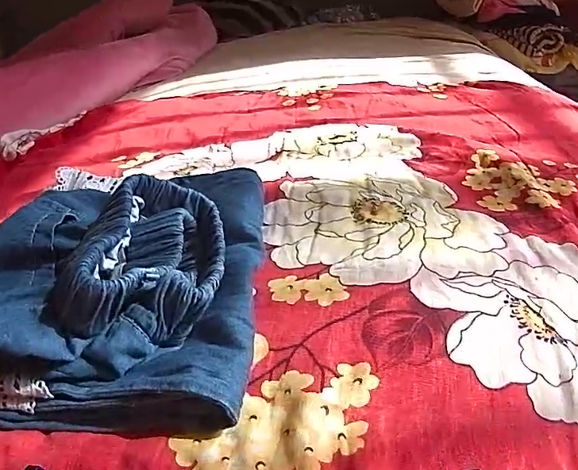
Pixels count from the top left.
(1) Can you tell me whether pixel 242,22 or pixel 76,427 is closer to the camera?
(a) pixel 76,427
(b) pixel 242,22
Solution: (a)
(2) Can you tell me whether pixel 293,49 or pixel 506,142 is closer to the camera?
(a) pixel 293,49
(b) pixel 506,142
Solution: (b)
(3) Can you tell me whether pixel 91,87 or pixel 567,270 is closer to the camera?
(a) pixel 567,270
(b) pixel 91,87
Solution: (a)
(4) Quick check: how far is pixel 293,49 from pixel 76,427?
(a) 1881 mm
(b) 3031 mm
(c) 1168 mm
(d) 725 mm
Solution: (c)
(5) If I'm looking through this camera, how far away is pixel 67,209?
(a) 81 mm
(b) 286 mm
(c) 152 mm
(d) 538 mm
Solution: (b)
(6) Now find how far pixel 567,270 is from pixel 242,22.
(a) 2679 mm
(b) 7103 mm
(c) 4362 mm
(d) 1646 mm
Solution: (d)
